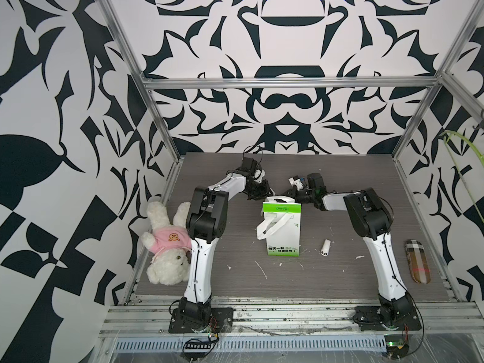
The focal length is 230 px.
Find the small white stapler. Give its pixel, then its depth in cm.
(324, 252), 88.7 cm
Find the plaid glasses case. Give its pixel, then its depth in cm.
(417, 259), 85.1 cm
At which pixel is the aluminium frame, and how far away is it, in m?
(438, 81), 0.922 m
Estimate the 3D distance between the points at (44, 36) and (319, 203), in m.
0.902
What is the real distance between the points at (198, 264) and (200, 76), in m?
0.722
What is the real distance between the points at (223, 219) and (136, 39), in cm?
73.8
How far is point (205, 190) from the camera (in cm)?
64.2
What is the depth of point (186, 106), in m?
1.041
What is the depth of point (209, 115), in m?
1.083
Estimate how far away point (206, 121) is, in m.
1.107
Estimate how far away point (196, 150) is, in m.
1.229
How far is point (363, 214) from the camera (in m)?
0.648
